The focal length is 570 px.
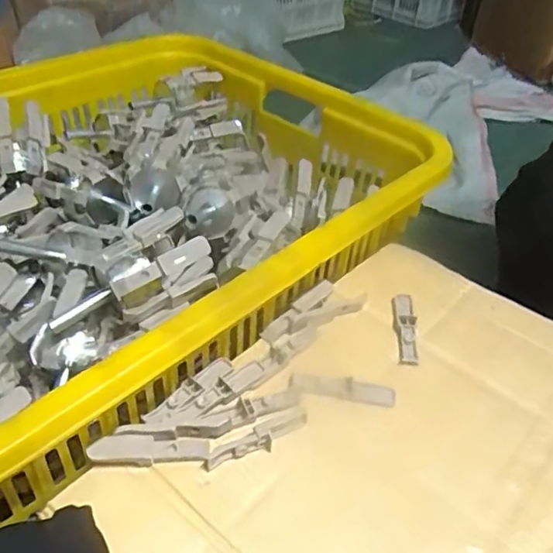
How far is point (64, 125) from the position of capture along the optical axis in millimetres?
901

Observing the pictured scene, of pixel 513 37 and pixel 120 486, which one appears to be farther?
pixel 513 37

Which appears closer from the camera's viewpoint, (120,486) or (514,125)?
(120,486)

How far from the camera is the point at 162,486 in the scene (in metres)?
0.46

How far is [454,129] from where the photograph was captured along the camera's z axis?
1.46m

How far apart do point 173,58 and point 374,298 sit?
57.9 centimetres

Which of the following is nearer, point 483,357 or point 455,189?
point 483,357

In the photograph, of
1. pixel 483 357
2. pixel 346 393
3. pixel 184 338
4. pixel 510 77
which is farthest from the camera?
pixel 510 77

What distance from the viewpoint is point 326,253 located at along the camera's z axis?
21.52 inches

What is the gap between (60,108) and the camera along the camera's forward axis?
874mm

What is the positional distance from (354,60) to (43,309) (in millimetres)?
1823

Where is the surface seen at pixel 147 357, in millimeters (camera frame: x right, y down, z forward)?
(-97, 61, 426)

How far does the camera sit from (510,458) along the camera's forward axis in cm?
50.4

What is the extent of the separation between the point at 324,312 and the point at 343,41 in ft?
5.77

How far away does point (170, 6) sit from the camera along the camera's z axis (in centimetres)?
166.4

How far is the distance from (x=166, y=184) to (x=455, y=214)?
0.81 metres

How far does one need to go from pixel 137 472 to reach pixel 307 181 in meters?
0.47

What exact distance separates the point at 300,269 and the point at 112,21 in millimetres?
1538

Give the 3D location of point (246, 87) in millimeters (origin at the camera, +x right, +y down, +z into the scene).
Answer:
(-49, -308, 920)

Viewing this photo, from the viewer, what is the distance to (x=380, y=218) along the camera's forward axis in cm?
60.2

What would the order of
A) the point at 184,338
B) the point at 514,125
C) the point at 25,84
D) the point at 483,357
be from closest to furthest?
the point at 184,338
the point at 483,357
the point at 25,84
the point at 514,125

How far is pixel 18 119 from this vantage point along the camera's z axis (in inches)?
33.32

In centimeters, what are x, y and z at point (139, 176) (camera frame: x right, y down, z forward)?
(-16.7, -12.1, 68.7)
